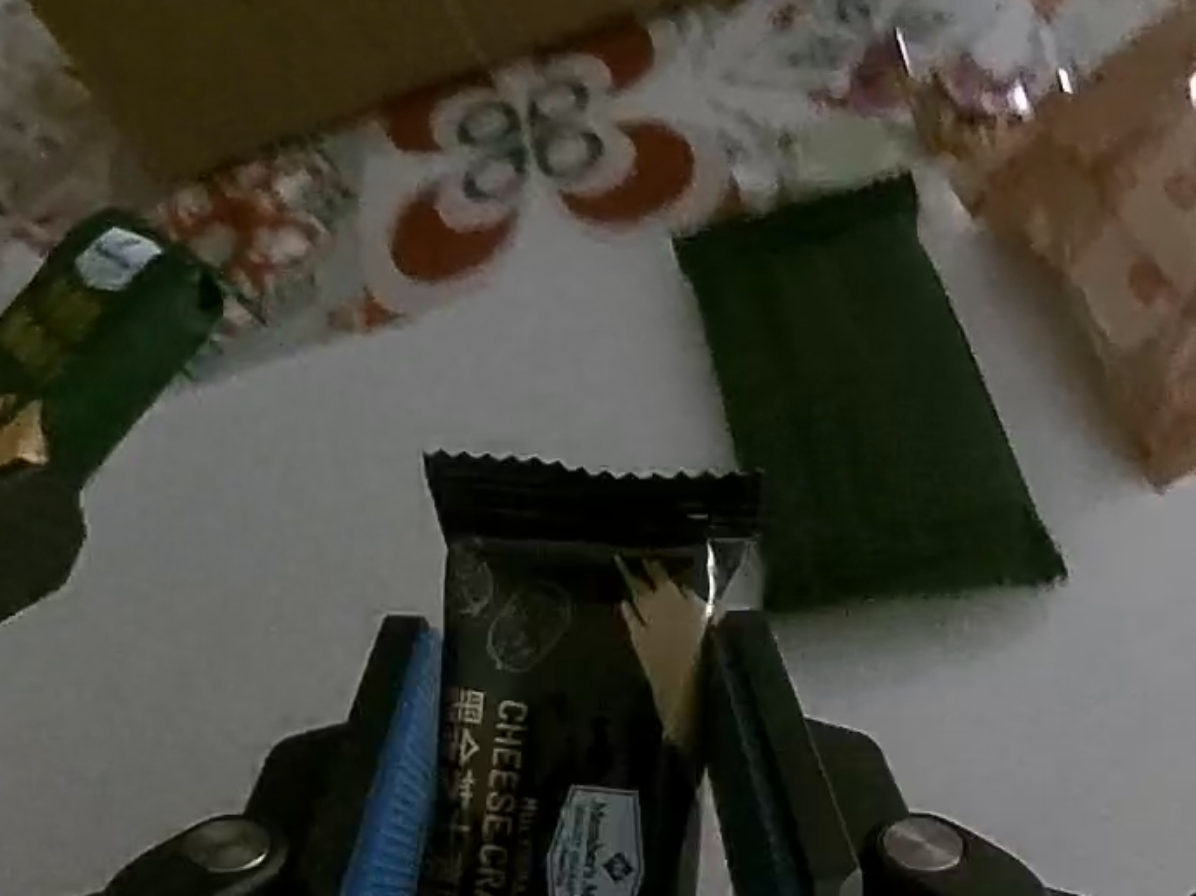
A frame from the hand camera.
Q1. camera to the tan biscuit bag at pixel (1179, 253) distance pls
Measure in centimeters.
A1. 16.2 centimeters

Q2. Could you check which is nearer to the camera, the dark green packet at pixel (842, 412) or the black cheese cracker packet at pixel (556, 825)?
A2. the black cheese cracker packet

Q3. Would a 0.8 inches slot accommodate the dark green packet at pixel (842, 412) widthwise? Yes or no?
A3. no

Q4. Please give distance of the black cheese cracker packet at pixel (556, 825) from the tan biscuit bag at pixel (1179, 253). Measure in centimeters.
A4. 13.7 centimeters

